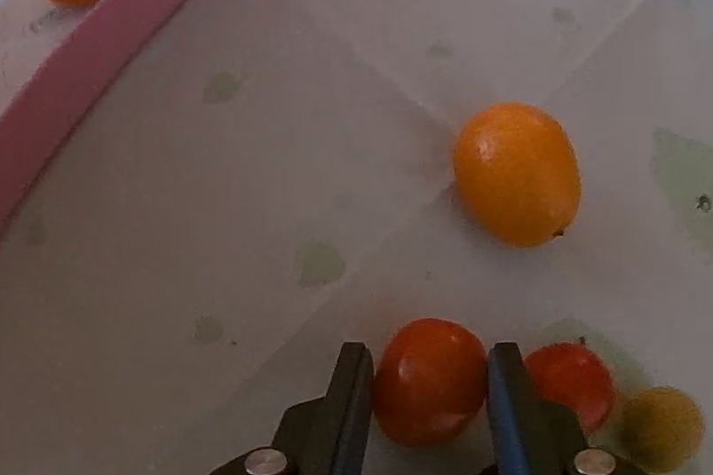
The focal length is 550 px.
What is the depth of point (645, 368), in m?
0.149
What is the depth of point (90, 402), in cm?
11.2
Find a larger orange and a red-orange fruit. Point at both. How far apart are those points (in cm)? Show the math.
Larger orange: at (518, 174), depth ~ 13.8 cm
Red-orange fruit: at (427, 389), depth ~ 11.4 cm
Gap across the image ~ 5.3 cm
Depth gap = 13.8 - 11.4 = 2.4 cm
Straight-line distance = sqrt(gap across the image**2 + depth gap**2) = sqrt(5.3**2 + 2.4**2) = 5.8 cm
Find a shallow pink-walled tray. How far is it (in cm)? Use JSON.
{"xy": [85, 91], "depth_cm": 13.5}
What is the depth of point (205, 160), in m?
0.146
